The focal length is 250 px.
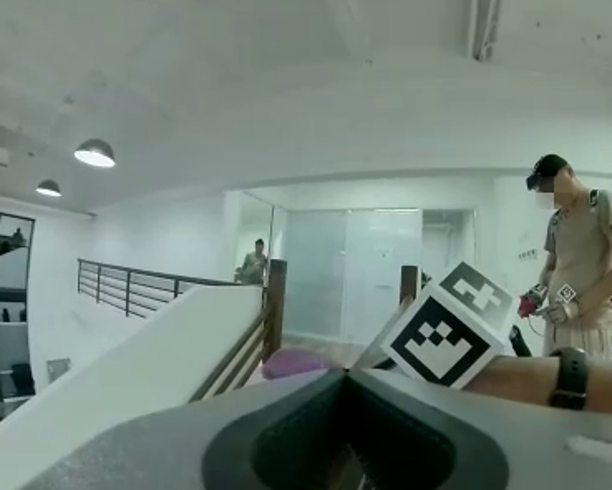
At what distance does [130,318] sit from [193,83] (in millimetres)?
3807

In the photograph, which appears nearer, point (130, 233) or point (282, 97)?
point (282, 97)

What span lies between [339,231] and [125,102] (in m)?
3.99

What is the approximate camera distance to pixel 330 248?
14.206 ft

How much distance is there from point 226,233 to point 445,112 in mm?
2920

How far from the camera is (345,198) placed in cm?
412.7

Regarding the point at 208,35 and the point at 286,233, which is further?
the point at 286,233

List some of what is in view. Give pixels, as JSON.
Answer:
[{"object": "cloth", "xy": [297, 361]}]

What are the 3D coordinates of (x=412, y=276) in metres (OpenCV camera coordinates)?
(0.885, 0.266, 1.962)

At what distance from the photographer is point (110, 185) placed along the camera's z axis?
4.35m

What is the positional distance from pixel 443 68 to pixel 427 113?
553mm

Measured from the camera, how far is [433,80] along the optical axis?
196.0cm

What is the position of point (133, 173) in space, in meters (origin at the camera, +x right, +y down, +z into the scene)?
(-3.040, -1.233, 3.948)

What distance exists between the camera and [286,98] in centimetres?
268.0

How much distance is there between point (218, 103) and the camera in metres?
3.17

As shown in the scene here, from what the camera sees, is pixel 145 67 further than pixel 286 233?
No

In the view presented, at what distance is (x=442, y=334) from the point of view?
0.14 m

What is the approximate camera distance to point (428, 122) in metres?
1.96
